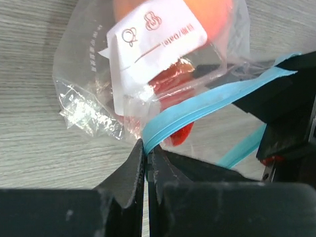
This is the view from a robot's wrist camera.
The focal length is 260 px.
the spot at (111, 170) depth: 24.9 cm
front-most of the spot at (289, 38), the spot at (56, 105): the spot at (56, 105)
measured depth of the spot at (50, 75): 18.7 cm
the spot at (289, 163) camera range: 16.7 cm
